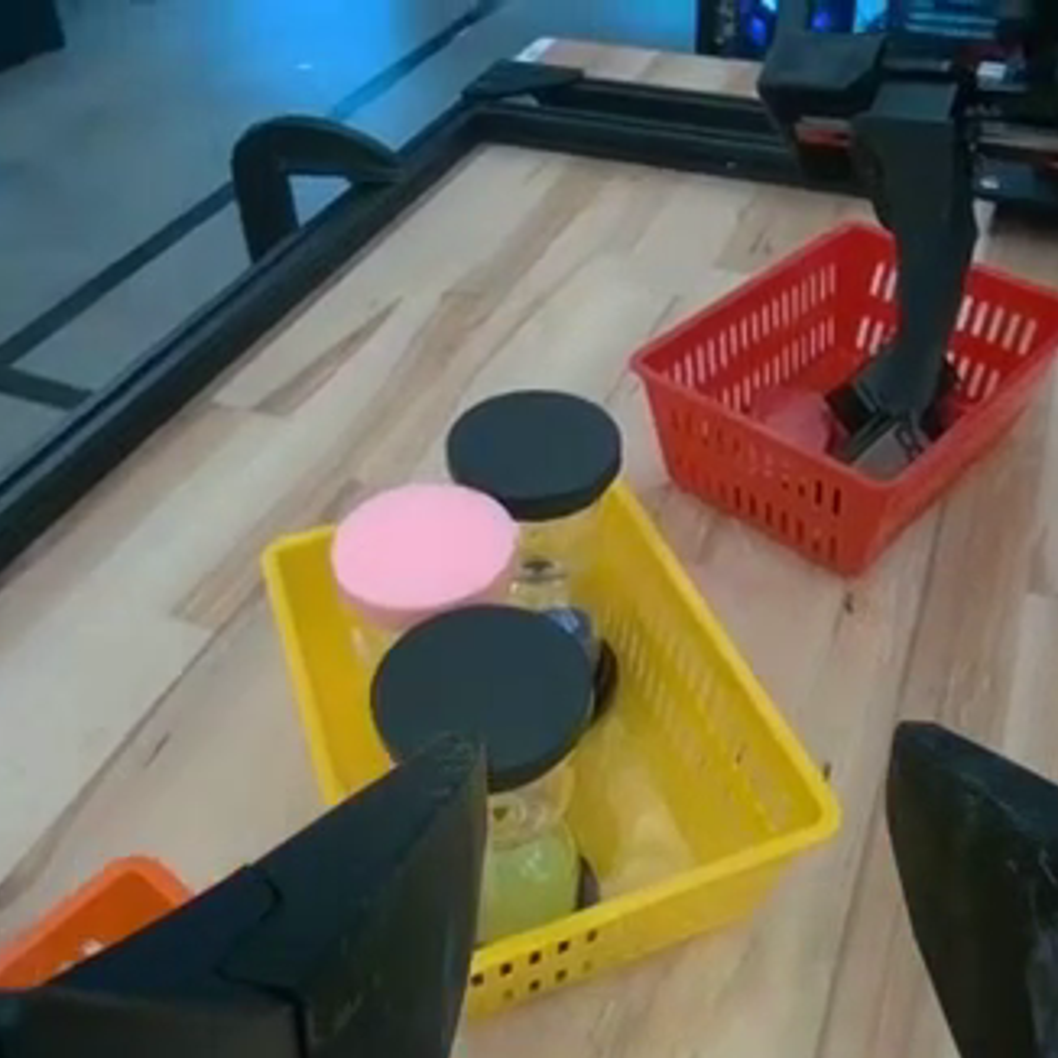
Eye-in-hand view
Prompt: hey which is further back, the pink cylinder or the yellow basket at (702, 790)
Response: The yellow basket

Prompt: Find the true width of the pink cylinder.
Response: Approximately 4.4 centimetres

